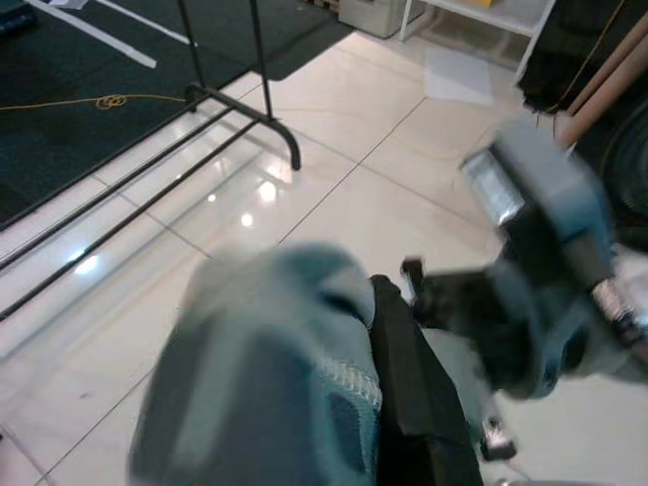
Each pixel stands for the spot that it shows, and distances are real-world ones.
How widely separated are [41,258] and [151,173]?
1.182ft

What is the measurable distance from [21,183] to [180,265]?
540mm

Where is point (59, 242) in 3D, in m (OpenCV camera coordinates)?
(-0.691, 0.003, 1.039)

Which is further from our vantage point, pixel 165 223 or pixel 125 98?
pixel 125 98

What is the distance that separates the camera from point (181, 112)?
1.270 meters

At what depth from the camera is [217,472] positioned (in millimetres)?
80

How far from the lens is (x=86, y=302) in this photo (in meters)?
0.957

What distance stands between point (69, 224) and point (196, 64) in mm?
583

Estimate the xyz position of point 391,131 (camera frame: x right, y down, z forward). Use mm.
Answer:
(212, -372, 1369)

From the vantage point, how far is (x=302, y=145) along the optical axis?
51.17 inches

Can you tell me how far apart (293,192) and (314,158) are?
158 millimetres

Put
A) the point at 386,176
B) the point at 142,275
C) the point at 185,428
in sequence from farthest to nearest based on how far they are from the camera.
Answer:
the point at 386,176 → the point at 142,275 → the point at 185,428

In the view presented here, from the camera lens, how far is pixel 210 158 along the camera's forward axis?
3.724 ft

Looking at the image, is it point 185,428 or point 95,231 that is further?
point 95,231

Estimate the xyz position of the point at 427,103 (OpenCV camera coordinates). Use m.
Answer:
(0.360, -0.498, 1.469)

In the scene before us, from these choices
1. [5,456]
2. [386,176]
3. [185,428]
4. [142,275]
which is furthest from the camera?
[386,176]

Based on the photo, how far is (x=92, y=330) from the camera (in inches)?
36.27

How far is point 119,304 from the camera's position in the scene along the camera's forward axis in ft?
3.143

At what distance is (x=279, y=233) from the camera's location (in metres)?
1.099

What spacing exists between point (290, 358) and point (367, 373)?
0.043 ft

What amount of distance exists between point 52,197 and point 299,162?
685mm

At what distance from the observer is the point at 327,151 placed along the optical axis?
129.0 centimetres
